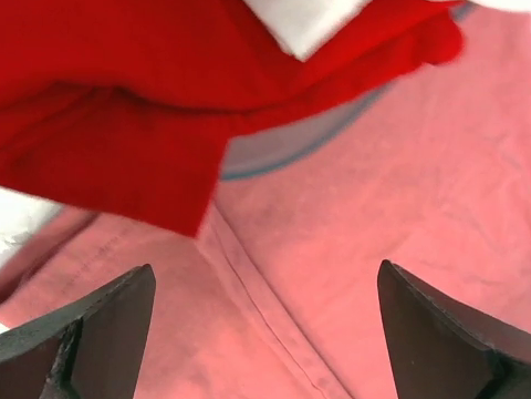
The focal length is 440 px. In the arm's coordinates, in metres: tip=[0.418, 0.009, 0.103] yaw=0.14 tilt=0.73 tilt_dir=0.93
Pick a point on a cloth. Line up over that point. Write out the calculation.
Cloth: pixel (266, 365)
Going straight down, the gripper lands at: (172, 205)
Error right in the picture ≈ 0.057 m
Error up in the picture ≈ -0.128 m
Picture right, in the arm's axes = (cos(yaw), sin(yaw)) = (cos(0.14), sin(0.14)) = (0.990, 0.140)
Picture up, in the arm's axes = (-sin(yaw), cos(yaw)) = (-0.140, 0.990)
Move = error right × picture right + error up × picture up = 0.057 × (0.990, 0.140) + (-0.128) × (-0.140, 0.990) = (0.074, -0.119) m
Target = tip + move = (0.418, 0.009) + (0.074, -0.119) = (0.492, -0.110) m
Length of the move = √(0.074² + (-0.119)²) = 0.140 m
Lined up before the move (within 0.02 m)? 0.140 ≥ 0.02, so no
